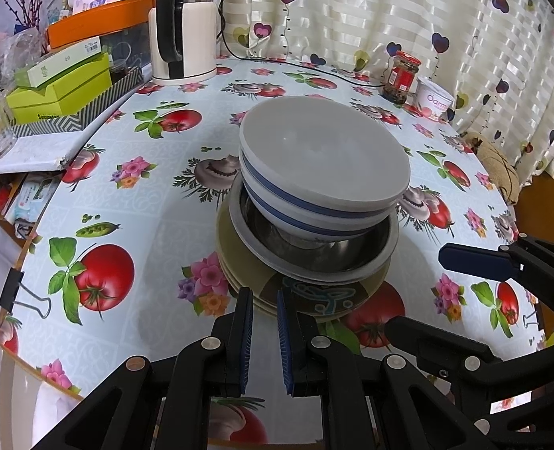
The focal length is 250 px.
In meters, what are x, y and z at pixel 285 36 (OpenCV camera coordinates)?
(0.030, -0.487, 0.499)

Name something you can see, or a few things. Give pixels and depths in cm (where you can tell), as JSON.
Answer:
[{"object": "floral tablecloth", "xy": [125, 221], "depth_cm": 21.4}, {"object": "steel-lined bowl", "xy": [316, 253]}, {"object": "red-lidded jar", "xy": [400, 73], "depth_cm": 44.6}, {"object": "binder clip", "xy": [10, 290]}, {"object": "kettle", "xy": [184, 33], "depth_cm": 32.6}, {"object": "white tub", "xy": [434, 101], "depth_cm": 46.5}]

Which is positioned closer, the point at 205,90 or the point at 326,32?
the point at 205,90

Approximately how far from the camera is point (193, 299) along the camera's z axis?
0.182 metres

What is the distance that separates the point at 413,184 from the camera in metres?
0.311

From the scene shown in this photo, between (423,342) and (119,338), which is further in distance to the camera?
(119,338)

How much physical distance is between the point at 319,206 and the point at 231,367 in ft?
0.265

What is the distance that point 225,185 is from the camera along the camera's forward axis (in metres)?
0.257

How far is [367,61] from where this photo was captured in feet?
1.768

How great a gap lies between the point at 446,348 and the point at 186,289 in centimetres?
18.3

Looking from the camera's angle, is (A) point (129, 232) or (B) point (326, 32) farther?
(B) point (326, 32)

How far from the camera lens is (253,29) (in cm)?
50.6

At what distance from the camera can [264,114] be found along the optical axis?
0.151m

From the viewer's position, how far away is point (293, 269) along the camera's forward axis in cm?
14.1

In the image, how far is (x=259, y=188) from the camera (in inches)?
5.05

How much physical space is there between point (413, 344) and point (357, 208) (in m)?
0.072

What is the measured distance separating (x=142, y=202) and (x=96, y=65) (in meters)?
0.354

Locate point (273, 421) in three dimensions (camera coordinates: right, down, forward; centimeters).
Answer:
(0.0, 14.0, 13.4)
